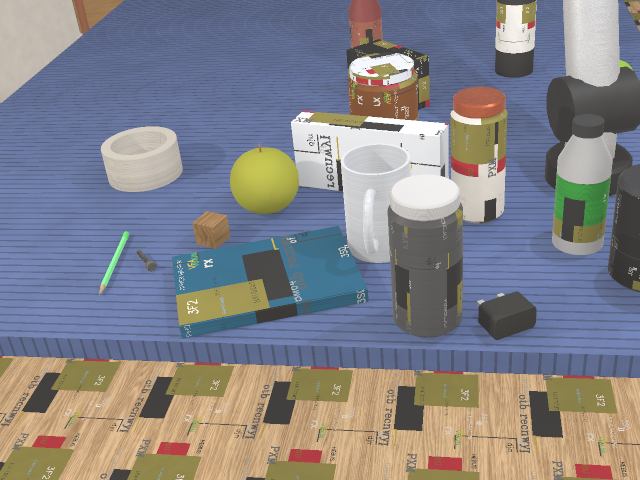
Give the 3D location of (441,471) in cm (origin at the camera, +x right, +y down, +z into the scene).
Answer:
(26.7, 50.9, 180.7)

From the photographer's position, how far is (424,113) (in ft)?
3.983

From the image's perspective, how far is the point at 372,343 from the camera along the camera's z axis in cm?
77.7

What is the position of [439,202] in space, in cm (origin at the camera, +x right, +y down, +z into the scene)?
(10.2, -3.2, 70.2)

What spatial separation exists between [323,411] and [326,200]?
3.560 feet

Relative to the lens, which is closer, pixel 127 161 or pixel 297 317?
pixel 297 317

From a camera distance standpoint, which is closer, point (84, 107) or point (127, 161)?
point (127, 161)

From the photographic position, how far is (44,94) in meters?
1.425

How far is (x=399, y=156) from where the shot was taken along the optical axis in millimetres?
886

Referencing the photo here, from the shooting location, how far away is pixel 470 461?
1824 mm

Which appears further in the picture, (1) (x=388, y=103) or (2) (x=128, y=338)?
(1) (x=388, y=103)

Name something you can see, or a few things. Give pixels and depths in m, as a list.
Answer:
- pencil (114,262): 0.928 m
- jar (479,152): 0.887 m

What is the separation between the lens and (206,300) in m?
0.833

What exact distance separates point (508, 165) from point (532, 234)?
168mm

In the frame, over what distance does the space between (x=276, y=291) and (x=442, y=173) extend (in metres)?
0.268

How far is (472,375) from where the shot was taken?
205.9 centimetres

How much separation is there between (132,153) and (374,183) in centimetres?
44.4

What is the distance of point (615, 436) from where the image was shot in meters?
1.848
